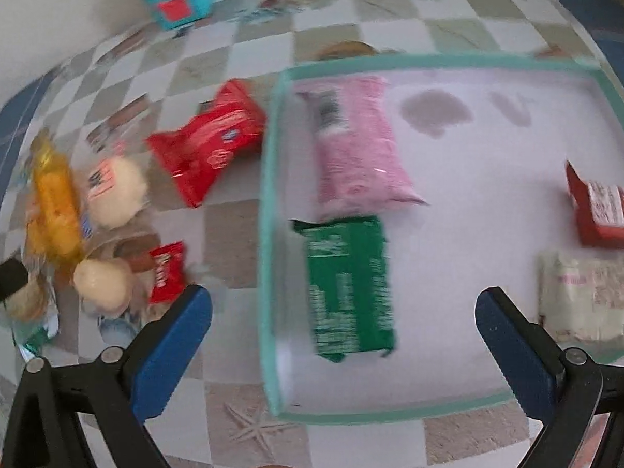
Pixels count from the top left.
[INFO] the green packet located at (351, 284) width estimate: 41mm.
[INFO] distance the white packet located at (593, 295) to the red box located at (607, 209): 59mm.
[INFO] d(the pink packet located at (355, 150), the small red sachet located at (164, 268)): 146mm.
